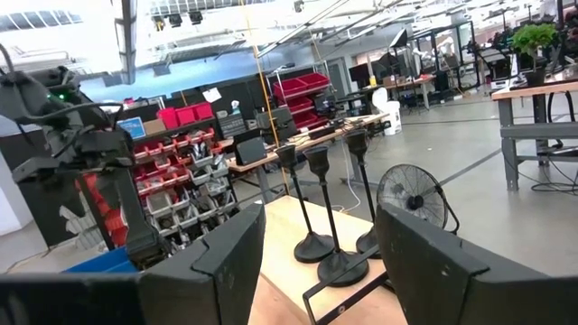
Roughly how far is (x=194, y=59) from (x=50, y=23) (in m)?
1.908

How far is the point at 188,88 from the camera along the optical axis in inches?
190.58

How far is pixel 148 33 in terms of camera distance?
13.876 feet

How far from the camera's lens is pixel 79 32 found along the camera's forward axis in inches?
143.61

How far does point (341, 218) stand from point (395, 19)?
5521 mm

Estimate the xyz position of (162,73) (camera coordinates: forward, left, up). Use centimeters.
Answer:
(472.6, 208.5, 149.3)

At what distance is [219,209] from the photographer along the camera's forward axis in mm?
2411

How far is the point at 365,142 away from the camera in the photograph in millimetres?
383

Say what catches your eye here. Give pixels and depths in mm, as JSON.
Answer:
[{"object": "holders", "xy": [324, 264], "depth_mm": 402}]

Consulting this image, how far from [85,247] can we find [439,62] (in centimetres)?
589.4

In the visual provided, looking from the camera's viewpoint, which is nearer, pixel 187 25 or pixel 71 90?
pixel 71 90

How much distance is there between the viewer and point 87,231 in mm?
2420

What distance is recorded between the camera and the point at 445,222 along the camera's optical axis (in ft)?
6.466

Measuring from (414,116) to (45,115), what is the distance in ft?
20.195

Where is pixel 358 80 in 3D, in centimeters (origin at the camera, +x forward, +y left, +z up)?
(513.0, -118.8, 148.8)

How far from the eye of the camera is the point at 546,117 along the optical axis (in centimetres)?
250.3

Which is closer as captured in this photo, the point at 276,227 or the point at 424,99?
the point at 276,227

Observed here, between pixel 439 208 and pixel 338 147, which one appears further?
pixel 338 147
